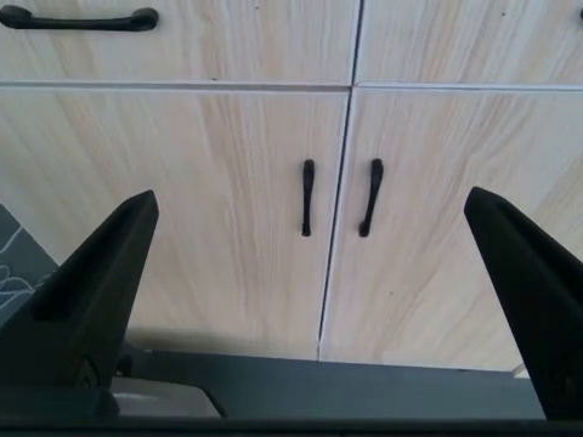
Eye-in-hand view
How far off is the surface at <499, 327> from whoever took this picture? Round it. 77 cm
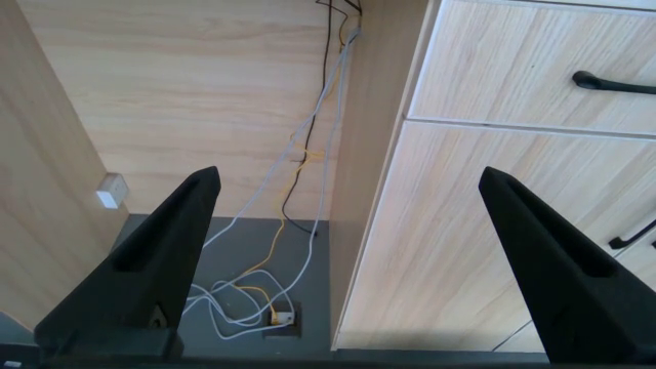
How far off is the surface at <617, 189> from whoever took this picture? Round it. 45 cm
